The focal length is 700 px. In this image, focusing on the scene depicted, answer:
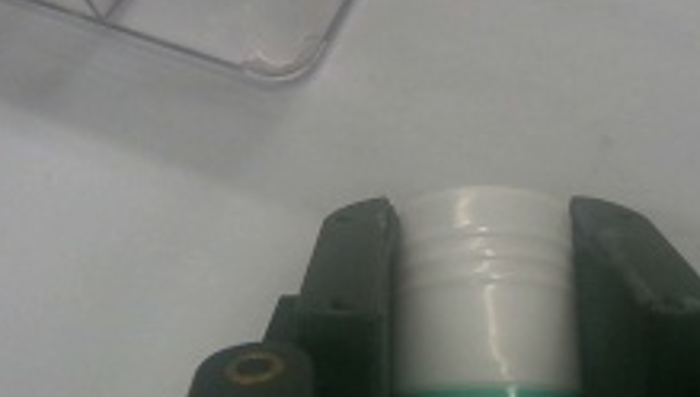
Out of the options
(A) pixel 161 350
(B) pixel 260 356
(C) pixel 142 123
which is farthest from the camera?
(C) pixel 142 123

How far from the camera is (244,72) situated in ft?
0.46

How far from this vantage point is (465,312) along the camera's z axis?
0.07 metres

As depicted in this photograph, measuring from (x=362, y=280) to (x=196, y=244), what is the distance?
0.179 ft

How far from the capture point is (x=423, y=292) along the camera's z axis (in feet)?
0.26

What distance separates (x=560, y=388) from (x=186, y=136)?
3.42 inches

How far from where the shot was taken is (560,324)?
0.252 ft

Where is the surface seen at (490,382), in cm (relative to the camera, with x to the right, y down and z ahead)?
(1.5, 1.9, 7.1)

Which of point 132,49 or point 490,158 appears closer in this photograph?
point 490,158

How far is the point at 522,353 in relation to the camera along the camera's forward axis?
73 mm

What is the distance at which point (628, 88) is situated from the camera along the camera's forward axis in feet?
0.42

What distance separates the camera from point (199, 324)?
0.12 metres

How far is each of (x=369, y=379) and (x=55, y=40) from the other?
109mm

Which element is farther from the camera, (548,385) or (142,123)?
(142,123)

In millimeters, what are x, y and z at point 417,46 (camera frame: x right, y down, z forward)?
(13, -29, 137)

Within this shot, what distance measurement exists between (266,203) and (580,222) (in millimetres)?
59

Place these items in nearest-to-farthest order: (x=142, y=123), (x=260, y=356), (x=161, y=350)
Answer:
(x=260, y=356) < (x=161, y=350) < (x=142, y=123)

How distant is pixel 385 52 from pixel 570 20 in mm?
37

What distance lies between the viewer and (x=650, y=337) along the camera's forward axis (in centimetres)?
6.6

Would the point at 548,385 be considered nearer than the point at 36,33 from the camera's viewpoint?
Yes

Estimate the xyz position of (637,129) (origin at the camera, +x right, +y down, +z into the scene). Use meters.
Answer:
(0.052, -0.013, 0.123)

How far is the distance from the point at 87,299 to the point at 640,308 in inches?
3.61

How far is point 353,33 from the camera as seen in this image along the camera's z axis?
140 mm
